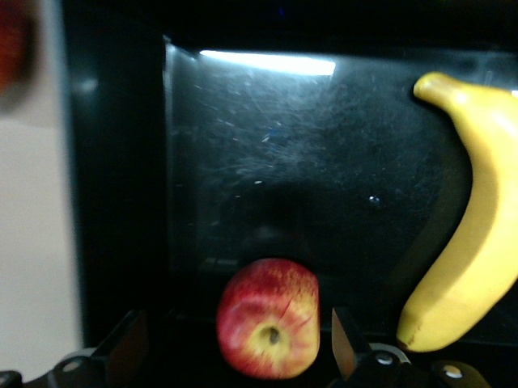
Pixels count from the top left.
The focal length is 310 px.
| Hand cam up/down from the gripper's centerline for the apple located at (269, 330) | Down. |
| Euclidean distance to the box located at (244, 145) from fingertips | 4 inches. |
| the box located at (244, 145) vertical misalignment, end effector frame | You'd move 4 inches up. |
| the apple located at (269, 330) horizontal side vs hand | Right. |
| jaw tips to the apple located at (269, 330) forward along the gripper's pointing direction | 1 inch. |
